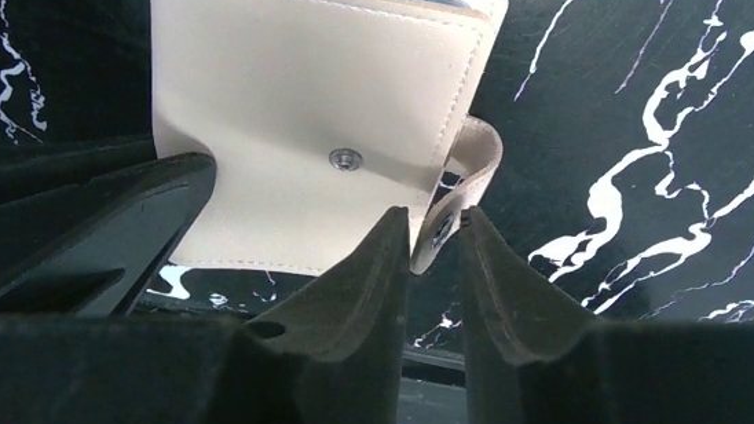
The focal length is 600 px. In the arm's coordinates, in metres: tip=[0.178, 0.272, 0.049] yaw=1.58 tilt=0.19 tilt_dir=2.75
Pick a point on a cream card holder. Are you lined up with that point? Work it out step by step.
Cream card holder: pixel (324, 41)
Where the gripper would land: (427, 173)
Offset right in the image ≈ -0.024 m
Offset up in the image ≈ 0.040 m
Image right, in the arm's axes = (cos(yaw), sin(yaw)) = (cos(1.58), sin(1.58)) = (-0.009, 1.000)
Image up, in the arm's axes = (-sin(yaw), cos(yaw)) = (-1.000, -0.009)
Move = offset right * image right + offset up * image up = -0.024 * (-0.009, 1.000) + 0.040 * (-1.000, -0.009) = (-0.040, -0.024) m
Target = tip + move = (0.178, 0.272) + (-0.040, -0.024) = (0.138, 0.248) m
Length of the move = sqrt((-0.040)^2 + (-0.024)^2) = 0.047 m
Lined up (within 0.02 m)? 0.047 >= 0.02, so no
